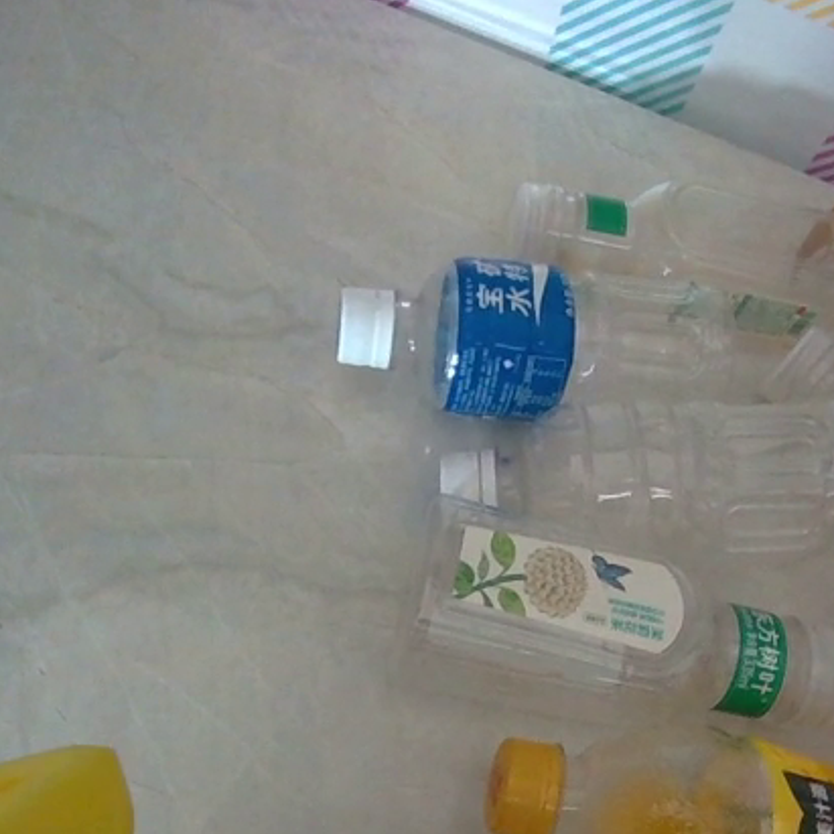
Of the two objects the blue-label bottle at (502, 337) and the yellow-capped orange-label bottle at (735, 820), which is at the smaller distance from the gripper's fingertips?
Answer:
yellow-capped orange-label bottle
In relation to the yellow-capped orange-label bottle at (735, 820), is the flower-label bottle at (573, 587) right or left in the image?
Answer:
left
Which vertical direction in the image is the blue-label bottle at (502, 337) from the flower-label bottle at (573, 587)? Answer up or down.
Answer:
up
